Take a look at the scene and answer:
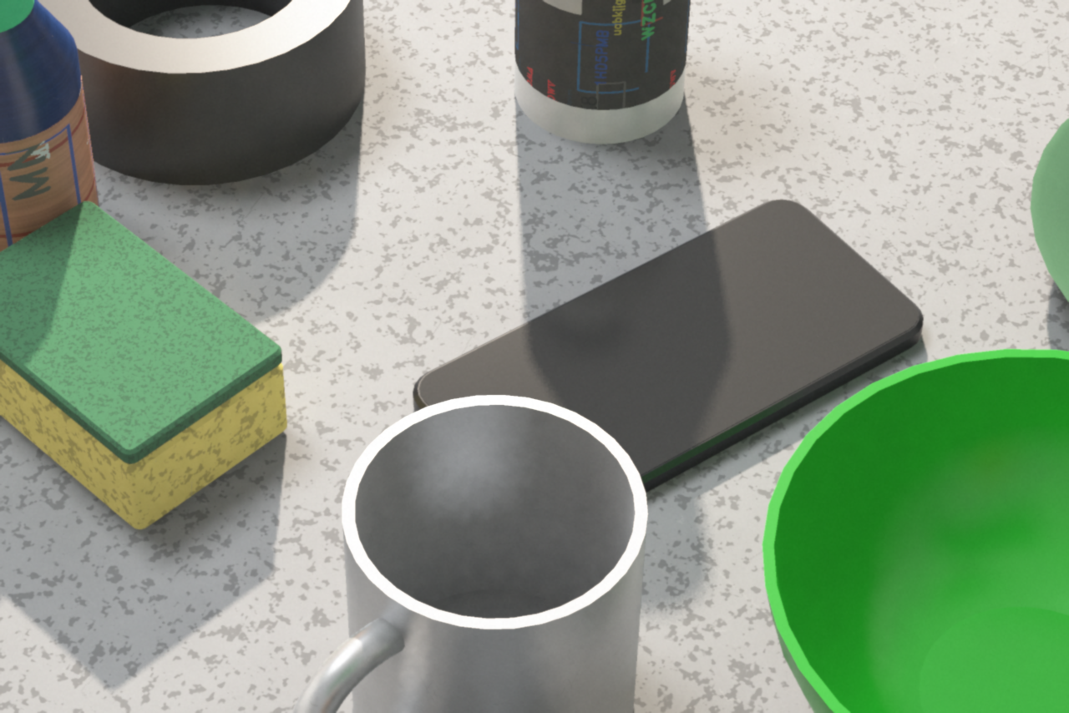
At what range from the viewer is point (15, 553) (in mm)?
772

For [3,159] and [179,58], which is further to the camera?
[179,58]

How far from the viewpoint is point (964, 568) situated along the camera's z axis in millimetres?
763

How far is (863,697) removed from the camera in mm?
728

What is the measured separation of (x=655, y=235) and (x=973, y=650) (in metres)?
0.19

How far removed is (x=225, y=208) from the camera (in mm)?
872

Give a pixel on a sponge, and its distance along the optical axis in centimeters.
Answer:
(129,366), 77.4 centimeters

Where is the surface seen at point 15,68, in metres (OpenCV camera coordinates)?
(-0.151, -0.084, 0.782)

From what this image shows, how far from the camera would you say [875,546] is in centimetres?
75.2

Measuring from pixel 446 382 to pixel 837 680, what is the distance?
0.16 metres

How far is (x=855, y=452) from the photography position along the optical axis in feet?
2.44

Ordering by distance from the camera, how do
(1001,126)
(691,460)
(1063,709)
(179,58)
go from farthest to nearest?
(1001,126) > (179,58) > (691,460) > (1063,709)

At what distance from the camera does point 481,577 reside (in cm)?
75.6

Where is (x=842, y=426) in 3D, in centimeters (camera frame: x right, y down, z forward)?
(8.4, 1.9, 73.5)

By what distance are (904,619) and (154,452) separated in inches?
8.49

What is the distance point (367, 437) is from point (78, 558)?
0.09 m

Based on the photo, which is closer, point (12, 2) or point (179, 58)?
point (12, 2)

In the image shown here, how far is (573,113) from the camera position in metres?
0.89
